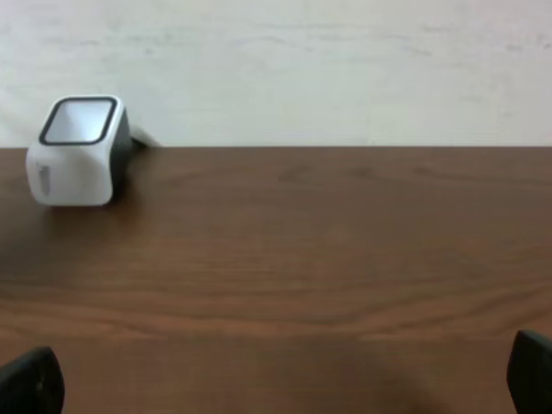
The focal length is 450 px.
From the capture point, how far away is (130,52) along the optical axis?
542 mm

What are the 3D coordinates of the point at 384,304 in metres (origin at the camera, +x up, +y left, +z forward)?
(-0.076, -0.085, 0.346)

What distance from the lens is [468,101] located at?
57.3cm

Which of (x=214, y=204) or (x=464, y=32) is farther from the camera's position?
(x=464, y=32)

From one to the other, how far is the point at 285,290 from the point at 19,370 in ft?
0.945

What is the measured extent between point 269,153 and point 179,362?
1.132ft

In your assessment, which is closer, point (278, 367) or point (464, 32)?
point (278, 367)

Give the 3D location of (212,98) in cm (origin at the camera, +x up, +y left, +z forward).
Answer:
(13.8, 8.0, 57.0)

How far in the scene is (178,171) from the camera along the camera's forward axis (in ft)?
1.800

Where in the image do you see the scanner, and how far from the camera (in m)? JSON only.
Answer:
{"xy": [81, 153], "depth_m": 0.448}

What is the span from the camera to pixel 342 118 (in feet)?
1.915

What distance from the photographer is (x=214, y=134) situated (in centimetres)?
59.5

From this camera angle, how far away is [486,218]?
454 millimetres

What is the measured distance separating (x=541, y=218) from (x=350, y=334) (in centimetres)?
26.8

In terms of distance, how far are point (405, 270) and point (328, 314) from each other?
0.292 ft

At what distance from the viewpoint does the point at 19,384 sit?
8.0 cm

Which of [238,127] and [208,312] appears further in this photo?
[238,127]

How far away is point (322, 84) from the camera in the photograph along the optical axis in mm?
561
